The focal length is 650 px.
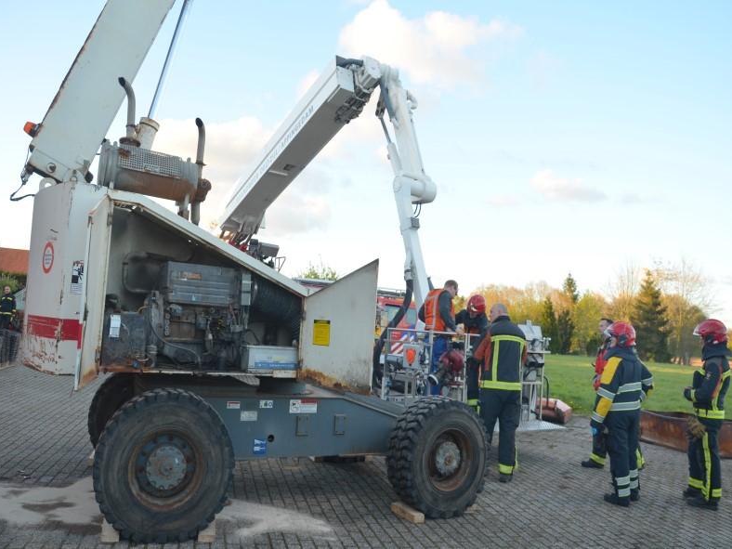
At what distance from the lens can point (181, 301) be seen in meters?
5.23

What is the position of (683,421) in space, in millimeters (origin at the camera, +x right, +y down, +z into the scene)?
(5000, 2314, 10253)

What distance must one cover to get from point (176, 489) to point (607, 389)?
4591 mm

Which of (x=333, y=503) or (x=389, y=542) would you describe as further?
(x=333, y=503)

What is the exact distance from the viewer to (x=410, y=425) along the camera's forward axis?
5.82 meters

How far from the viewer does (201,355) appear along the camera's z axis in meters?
5.46

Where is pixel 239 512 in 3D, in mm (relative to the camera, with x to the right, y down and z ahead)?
(-1100, 2063, 5640)

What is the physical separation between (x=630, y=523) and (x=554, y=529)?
0.94 metres

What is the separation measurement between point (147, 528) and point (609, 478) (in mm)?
5766

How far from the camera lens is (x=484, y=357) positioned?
800 centimetres

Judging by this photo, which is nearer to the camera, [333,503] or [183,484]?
[183,484]

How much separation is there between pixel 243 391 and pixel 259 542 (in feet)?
4.22

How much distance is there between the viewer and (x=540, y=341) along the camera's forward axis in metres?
9.03

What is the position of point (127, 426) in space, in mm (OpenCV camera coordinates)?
(-1719, 1099, 4690)

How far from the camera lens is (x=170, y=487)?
15.8ft

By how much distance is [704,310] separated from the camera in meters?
55.3

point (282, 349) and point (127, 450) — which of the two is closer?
point (127, 450)

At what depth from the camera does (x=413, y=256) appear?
989 cm

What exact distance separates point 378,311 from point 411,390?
4.23 metres

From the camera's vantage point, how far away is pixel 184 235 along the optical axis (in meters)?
5.26

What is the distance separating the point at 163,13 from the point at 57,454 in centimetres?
489
